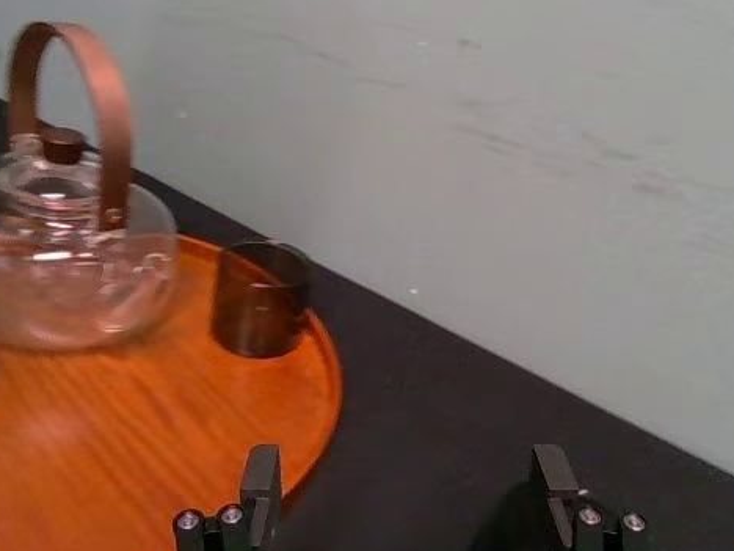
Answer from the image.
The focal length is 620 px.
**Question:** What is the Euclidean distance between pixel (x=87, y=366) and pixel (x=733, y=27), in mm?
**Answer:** 452 millimeters

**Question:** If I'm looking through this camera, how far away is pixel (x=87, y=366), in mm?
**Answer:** 383 millimeters

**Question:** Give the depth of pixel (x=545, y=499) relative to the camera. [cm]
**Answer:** 15.9 centimeters

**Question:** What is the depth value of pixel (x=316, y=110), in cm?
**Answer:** 55.5 centimeters

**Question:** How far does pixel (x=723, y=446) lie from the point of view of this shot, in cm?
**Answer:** 45.2 centimeters

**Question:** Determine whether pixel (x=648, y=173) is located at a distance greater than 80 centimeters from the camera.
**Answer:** no

